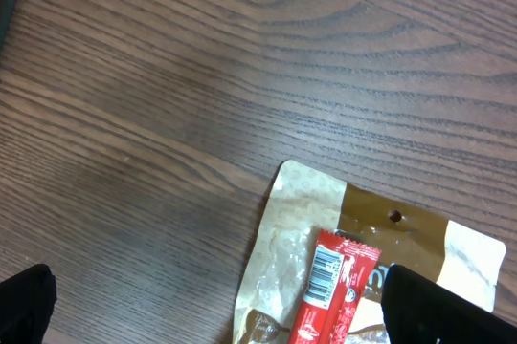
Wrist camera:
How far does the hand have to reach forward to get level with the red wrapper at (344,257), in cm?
6.3 cm.
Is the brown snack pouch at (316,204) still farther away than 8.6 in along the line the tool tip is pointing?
No.
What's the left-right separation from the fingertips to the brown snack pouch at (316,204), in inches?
Right by 2.5 in.
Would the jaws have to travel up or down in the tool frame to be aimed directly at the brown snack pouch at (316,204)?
Down.
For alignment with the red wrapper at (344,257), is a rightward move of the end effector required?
Yes.
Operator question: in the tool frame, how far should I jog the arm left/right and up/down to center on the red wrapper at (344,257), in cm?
Right by 7.2 cm, then down by 4.6 cm.
